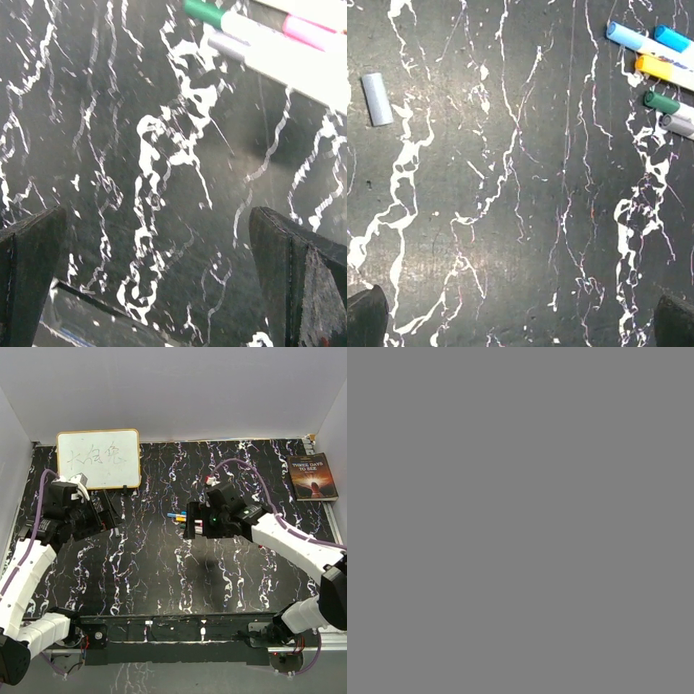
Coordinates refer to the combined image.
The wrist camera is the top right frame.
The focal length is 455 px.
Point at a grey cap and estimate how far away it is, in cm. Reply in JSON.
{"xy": [376, 98], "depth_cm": 27.3}
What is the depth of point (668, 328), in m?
0.133
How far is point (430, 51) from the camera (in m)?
0.289
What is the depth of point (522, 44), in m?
0.317
